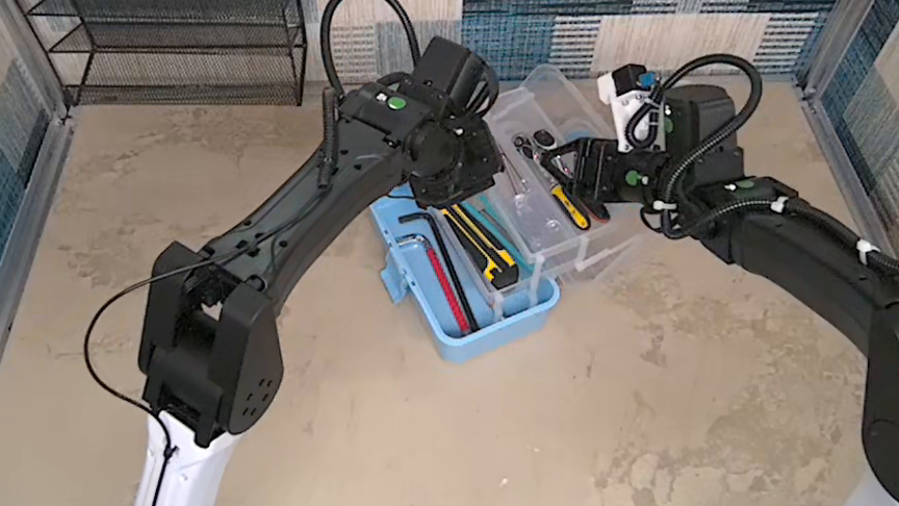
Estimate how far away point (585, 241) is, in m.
0.87
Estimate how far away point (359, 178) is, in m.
0.63
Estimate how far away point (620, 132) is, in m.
0.83
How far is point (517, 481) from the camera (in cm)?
85.6
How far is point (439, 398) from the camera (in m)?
0.92
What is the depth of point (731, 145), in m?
0.72
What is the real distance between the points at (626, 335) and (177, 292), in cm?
61.3
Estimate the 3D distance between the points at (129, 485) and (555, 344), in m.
0.51
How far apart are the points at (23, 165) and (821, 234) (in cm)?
105.8
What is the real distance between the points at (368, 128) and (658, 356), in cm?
51.5
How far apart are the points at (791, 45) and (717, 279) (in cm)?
44.2
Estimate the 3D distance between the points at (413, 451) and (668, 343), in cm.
33.9
